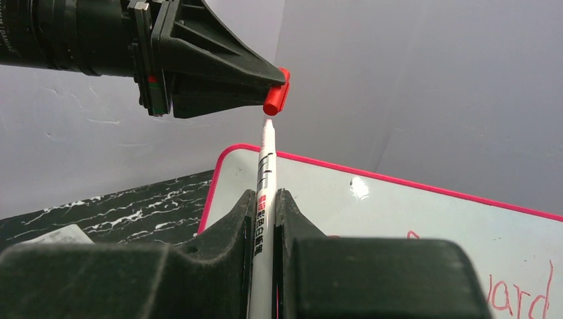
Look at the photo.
Is it point <208, 72> or point <390, 88> that's farther from the camera?

From the camera's viewpoint, the farther of point <208, 72> and point <390, 88> is point <390, 88>.

which one closer to camera, point <437, 222> or point <428, 120>?

Between point <437, 222> and point <428, 120>, the lens is nearest to point <437, 222>.

Compare the depth of point <125, 164> and point <194, 89>. Which is farther?

Comparing point <125, 164> with point <194, 89>, the object at greater depth is point <125, 164>.

Please tell me the depth of point <231, 130> as seen from the camera. No need to be exact.

The camera is separated from point <231, 130> by 86cm.

Now find how far point <231, 130> is from point <437, 222>. No need to be exact.

The direct distance between point <437, 222> and point <231, 130> works out to 66cm.

Measure point <125, 164> to point <390, 88>, straight line. No need to be exact.

The segment joining point <125, 164> and point <390, 88> has a length of 63cm.

